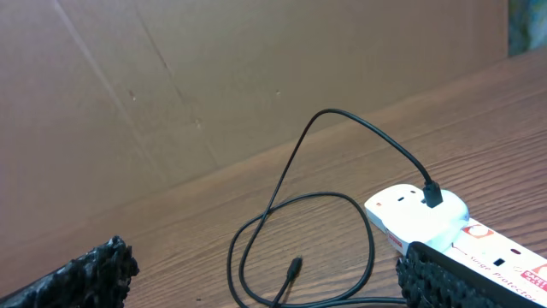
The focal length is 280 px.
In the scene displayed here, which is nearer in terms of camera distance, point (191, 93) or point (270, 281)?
point (270, 281)

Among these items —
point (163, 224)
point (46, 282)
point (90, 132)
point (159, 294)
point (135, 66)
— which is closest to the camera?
point (46, 282)

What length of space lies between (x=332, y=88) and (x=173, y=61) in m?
0.333

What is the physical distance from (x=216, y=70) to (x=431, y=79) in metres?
0.450

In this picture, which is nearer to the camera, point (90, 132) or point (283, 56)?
point (283, 56)

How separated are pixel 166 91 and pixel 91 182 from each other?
307 millimetres

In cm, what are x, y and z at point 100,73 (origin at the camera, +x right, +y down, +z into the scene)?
(-35.5, -16.6, 57.3)

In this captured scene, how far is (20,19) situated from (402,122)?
2.477 feet

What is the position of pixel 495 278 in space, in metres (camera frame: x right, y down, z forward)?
(0.168, 0.094, 0.206)

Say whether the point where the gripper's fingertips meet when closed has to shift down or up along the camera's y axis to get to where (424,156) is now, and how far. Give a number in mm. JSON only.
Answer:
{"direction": "up", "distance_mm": 30}

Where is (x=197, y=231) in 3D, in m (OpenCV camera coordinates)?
(-0.122, 0.131, 0.462)

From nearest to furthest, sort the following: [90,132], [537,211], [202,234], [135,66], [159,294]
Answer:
[537,211], [159,294], [202,234], [135,66], [90,132]

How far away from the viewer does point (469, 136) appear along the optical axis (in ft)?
1.309

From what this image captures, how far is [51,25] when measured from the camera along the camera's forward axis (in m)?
0.538

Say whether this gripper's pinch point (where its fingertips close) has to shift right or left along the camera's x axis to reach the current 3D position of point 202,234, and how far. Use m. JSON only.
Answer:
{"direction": "left", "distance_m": 0.112}

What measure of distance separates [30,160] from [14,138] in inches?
2.30

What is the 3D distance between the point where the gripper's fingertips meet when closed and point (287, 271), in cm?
24.7

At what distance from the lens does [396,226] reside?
0.253m

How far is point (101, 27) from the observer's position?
1.767ft

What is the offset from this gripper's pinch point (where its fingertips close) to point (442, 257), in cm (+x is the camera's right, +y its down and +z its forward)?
(4.9, -0.5, -1.7)

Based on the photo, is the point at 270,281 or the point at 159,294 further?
the point at 159,294

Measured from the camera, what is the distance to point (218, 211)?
1.611 ft

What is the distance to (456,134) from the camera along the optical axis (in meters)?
0.415

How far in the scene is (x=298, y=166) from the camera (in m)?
0.519

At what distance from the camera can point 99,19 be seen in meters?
0.533

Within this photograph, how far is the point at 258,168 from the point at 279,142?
0.315 ft

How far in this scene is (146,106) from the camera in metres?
0.601
